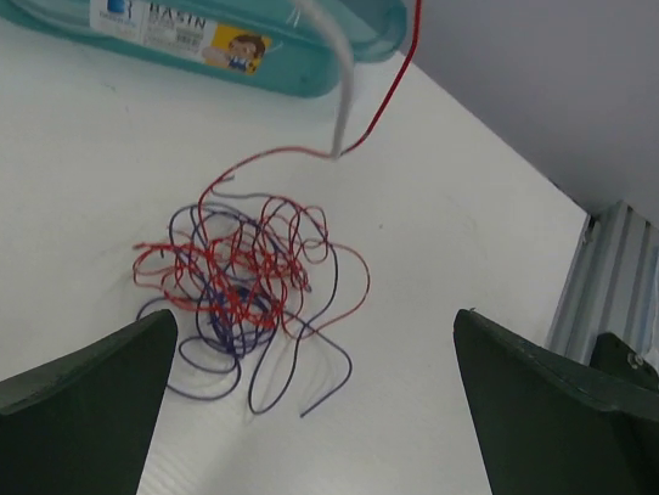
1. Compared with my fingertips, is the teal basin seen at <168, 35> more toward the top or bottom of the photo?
Top
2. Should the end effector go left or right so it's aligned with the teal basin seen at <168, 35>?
Left
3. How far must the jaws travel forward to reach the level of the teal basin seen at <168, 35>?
0.271 meters
